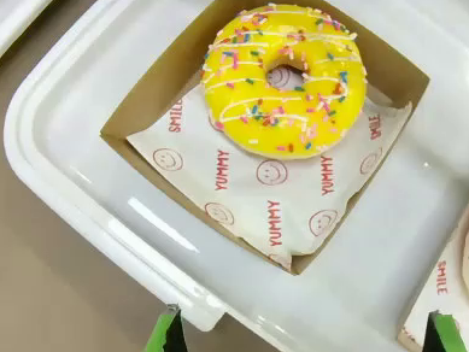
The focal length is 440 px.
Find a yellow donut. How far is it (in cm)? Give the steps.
Location: (275, 123)
Edges: (201, 81), (365, 81)
Span in the image = 365 - 201 = 164 px
Actual span ≈ 9.0 cm
Depth = focal length × actual span / span in the image = 440 × 9.0 / 164 = 24.1 cm
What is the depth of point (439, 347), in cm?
12.3
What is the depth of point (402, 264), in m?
0.250
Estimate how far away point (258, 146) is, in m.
0.226
